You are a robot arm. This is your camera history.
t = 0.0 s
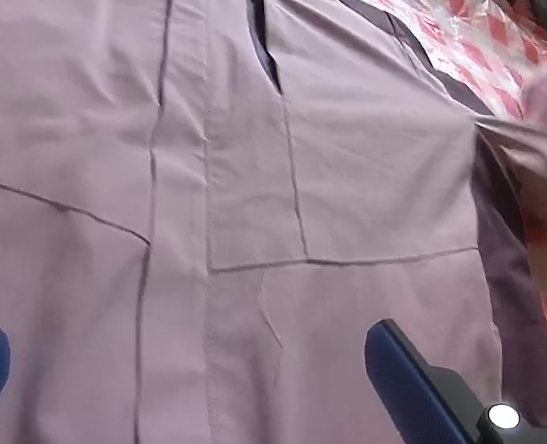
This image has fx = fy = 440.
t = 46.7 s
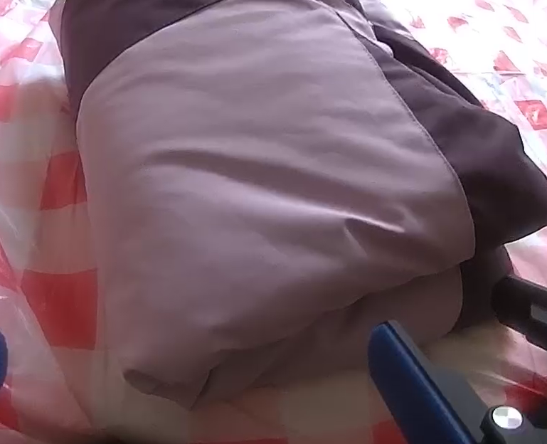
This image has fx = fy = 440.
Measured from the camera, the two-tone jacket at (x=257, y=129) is 215 millimeters away.
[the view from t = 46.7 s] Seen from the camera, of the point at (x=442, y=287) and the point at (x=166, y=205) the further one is the point at (x=442, y=287).
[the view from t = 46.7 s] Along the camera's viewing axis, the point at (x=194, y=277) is 190 millimeters out.
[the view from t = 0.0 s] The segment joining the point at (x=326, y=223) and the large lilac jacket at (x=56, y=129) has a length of 128 millimeters.
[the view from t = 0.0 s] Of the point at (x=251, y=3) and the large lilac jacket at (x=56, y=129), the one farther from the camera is the point at (x=251, y=3).
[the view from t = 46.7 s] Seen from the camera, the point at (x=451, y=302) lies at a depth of 254 millimeters.
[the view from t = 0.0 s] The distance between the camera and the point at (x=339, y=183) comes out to 229 millimeters.
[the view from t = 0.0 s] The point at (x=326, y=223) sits 208 millimeters from the camera.
